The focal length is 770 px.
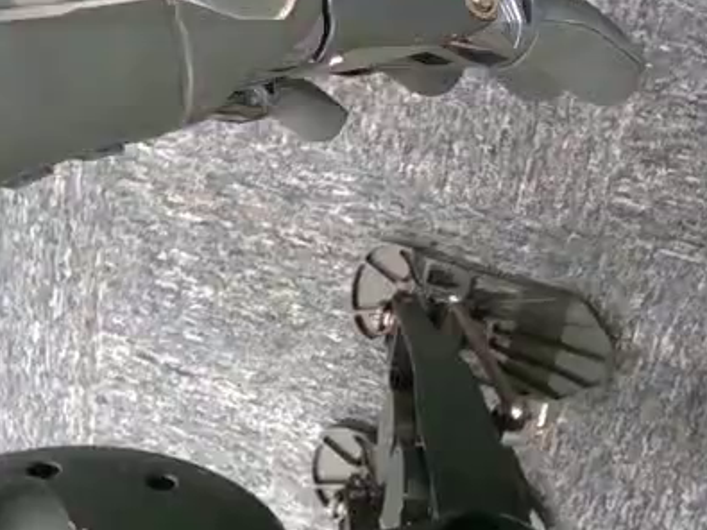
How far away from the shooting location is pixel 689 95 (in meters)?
0.56

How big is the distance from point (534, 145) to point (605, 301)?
141 millimetres

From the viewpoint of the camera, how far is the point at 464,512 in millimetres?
318

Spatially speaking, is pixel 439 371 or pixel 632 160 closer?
pixel 439 371

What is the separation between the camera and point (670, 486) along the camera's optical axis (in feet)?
2.05

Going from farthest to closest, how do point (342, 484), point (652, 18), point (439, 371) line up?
1. point (342, 484)
2. point (652, 18)
3. point (439, 371)

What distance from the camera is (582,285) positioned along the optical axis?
62.2cm

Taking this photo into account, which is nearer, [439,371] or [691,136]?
[439,371]

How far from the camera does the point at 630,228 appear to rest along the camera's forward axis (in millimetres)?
594

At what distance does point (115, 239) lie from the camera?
83.1 cm

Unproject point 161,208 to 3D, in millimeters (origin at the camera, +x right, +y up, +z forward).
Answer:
(-189, 56, 795)

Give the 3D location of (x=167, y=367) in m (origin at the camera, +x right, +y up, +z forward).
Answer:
(-0.196, -0.110, 0.842)

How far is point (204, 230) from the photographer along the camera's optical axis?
0.78m

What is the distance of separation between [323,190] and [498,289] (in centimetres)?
18.6

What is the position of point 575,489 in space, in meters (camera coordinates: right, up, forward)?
(0.199, -0.201, 0.665)

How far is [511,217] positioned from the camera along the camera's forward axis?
0.64 metres

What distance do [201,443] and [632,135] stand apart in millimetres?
549

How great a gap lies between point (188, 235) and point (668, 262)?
1.506ft

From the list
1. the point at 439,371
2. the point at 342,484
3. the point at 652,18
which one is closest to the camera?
the point at 439,371

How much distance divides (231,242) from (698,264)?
1.418ft

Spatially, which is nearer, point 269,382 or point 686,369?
point 686,369

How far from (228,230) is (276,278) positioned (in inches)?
2.67

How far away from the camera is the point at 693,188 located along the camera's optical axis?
567 millimetres
